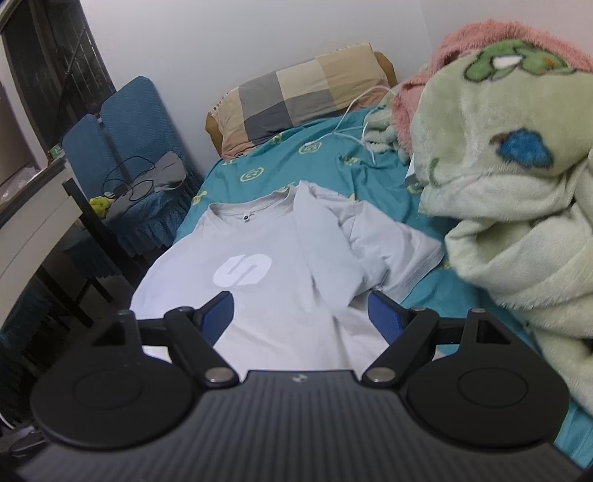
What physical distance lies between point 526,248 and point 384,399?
0.700ft

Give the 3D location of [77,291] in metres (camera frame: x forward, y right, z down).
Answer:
(1.379, -1.525, 0.421)

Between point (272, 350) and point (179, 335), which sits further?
point (272, 350)

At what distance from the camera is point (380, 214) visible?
421mm

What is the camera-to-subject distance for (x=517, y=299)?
18.3cm

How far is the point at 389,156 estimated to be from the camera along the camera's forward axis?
653 mm

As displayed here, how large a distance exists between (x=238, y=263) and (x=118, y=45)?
4.603 feet

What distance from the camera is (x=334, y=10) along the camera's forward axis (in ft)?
3.049

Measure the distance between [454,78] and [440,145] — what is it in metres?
0.103

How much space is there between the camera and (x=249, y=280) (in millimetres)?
418

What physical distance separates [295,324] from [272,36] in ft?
3.924

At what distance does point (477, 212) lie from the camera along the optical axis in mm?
234

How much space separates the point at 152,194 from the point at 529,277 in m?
1.160

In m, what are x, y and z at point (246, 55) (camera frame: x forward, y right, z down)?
(1.053, -0.249, -0.789)

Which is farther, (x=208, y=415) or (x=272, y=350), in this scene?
(x=272, y=350)

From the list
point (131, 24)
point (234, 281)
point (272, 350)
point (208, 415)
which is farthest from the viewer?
point (131, 24)

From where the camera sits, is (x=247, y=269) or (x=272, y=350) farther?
(x=247, y=269)

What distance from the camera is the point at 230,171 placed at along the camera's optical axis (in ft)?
2.780

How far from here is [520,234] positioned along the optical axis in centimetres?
20.3

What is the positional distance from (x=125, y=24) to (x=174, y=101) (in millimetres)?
554

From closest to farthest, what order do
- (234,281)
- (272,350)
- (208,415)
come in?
(208,415) < (272,350) < (234,281)

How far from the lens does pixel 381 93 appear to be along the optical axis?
35.53 inches

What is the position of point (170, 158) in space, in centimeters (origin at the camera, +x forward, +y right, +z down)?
(121.9, -64.5, -35.5)
